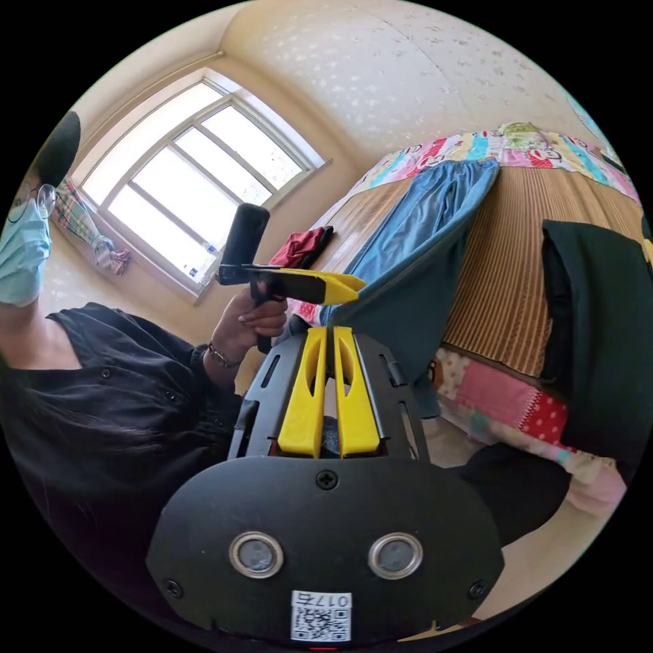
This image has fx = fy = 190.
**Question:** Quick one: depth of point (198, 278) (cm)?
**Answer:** 158.2 cm.

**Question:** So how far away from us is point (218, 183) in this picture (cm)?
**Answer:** 138.0 cm.

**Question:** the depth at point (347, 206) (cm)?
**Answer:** 112.9 cm.

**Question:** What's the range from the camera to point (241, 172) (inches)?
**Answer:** 57.4 in.

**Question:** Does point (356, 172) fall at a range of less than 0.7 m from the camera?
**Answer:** Nope.

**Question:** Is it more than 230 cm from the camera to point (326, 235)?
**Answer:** Nope.

